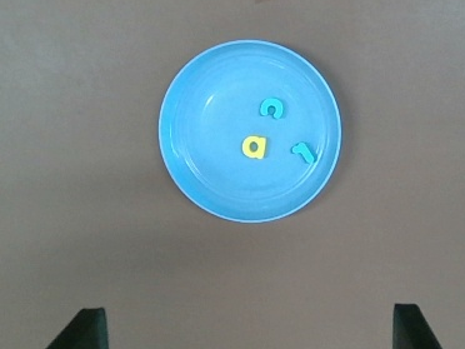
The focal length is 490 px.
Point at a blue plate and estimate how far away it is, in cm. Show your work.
Pixel: (205, 161)
Opposite edges: (158, 131), (341, 131)
Size in the image = 341 − 158 = 183 px
Real size ≈ 19.8 cm
Depth = focal length × real size ÷ size in the image = 490 × 19.8 ÷ 183 = 53.0 cm
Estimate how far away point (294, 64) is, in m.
0.522
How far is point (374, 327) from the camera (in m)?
0.566
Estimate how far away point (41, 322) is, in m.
0.591
